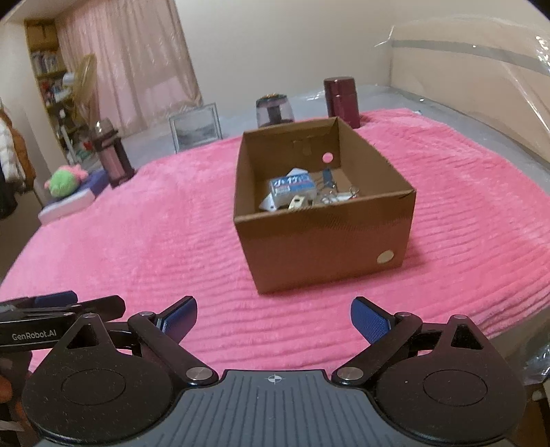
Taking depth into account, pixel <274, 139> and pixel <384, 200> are 348 millimetres apart.
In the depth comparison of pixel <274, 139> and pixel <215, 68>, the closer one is pixel <274, 139>.
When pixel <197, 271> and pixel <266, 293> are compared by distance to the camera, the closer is pixel <266, 293>.
